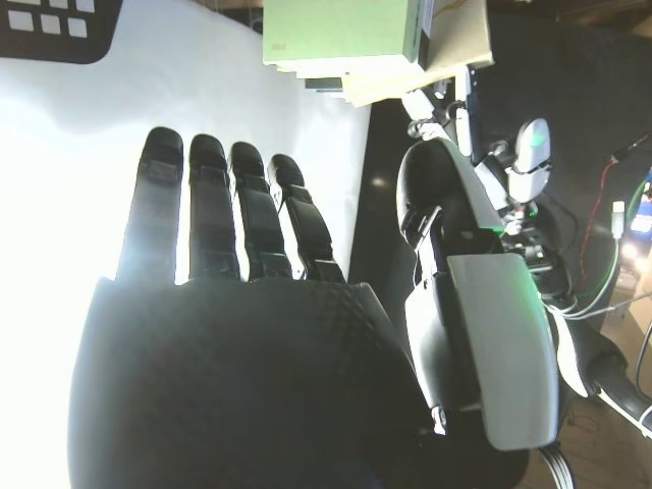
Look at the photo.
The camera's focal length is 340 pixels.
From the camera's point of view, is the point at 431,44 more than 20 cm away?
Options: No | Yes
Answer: Yes
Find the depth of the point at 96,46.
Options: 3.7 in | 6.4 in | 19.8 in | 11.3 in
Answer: 11.3 in
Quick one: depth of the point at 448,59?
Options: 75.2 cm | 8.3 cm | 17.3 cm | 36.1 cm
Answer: 36.1 cm
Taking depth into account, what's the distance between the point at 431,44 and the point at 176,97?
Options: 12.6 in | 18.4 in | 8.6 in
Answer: 12.6 in
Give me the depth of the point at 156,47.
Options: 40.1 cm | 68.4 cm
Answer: 40.1 cm
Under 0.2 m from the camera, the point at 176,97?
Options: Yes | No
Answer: No
